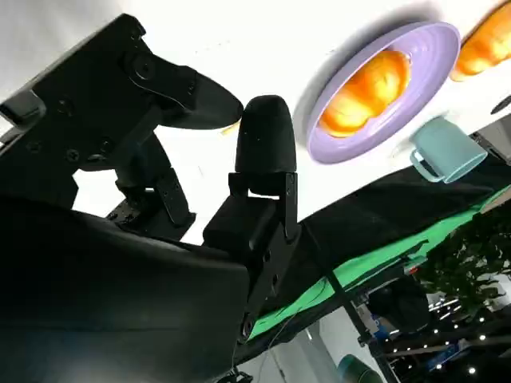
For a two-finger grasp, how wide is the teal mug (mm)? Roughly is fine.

About 116 mm

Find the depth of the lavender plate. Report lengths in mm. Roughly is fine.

About 344 mm

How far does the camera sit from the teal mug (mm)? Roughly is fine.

About 505 mm

